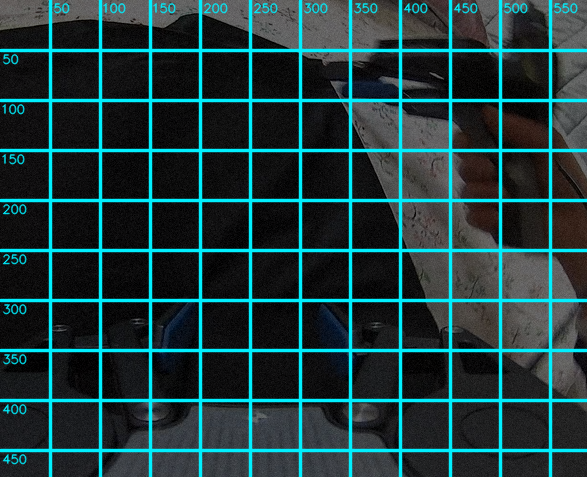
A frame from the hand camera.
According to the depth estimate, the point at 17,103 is 13 cm from the camera.
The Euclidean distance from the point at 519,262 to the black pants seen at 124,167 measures 34 cm.
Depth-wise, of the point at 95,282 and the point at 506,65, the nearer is the point at 95,282.
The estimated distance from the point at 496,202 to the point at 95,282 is 22 cm.
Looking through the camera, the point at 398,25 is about 55 cm away.
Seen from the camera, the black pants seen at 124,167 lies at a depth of 15 cm.
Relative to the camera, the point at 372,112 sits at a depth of 28 cm.
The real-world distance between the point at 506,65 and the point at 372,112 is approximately 13 cm.
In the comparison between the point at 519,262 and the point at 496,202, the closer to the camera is the point at 496,202.
